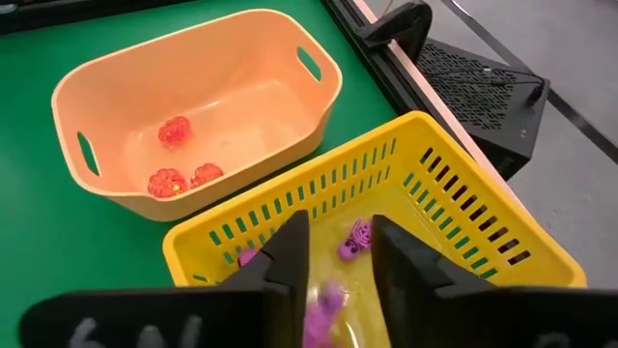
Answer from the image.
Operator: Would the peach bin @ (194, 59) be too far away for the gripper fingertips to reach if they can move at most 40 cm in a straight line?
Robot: No
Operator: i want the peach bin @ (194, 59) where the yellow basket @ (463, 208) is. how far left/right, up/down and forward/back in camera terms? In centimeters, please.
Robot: right: 16.9, down: 10.0, back: 4.4
